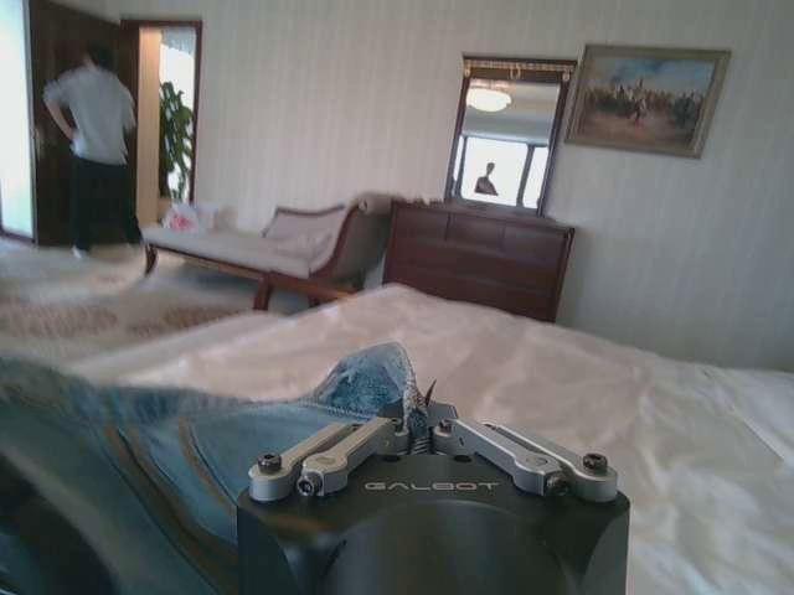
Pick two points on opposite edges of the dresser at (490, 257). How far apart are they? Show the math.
True size: about 112.3 cm
Endpoints: (389, 235), (564, 274)
Apparent size = sqrt((564 - 389)^2 + (274 - 235)^2) = 179 px
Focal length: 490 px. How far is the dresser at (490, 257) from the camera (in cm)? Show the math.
Depth = focal length * true size / apparent size = 490 * 112.3 / 179 = 307.4 cm
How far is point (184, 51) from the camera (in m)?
4.196
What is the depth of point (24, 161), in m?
3.868
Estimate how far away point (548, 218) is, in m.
3.234
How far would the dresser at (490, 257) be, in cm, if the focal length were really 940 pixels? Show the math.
Depth = focal length * true size / apparent size = 940 * 112.3 / 179 = 589.7 cm
